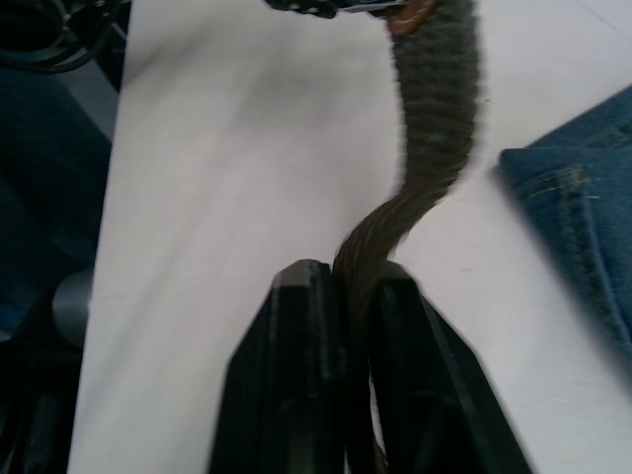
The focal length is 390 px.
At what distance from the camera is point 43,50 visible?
0.771ft

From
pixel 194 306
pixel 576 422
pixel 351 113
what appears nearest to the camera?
pixel 576 422

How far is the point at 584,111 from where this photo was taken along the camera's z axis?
0.723 feet

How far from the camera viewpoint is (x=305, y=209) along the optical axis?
20.6 cm

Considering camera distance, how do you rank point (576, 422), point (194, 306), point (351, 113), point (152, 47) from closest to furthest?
point (576, 422)
point (194, 306)
point (351, 113)
point (152, 47)

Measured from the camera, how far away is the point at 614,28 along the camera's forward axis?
0.26 m

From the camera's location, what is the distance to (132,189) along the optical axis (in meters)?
0.23

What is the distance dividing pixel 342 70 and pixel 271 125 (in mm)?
64

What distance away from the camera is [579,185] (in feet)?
0.56

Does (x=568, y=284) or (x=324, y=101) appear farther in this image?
(x=324, y=101)

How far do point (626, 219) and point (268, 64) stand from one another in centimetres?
23.2

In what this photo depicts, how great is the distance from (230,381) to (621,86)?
28.2 centimetres

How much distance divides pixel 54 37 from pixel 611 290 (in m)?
0.32

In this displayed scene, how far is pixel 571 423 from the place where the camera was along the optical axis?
14.1cm

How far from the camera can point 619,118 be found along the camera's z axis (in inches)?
8.01

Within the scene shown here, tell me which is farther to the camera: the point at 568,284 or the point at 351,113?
the point at 351,113

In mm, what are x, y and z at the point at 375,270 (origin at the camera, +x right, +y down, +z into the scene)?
(12, 7, 73)

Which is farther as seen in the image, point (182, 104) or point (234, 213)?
point (182, 104)

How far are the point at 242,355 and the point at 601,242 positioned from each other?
0.16 m

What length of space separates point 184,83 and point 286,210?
0.476 ft

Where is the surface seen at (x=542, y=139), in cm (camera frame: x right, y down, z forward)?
(12.5, -5.0, 20.9)

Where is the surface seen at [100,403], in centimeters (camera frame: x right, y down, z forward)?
(-9.3, 7.5, 16.6)

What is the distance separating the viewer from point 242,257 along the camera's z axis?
197 millimetres
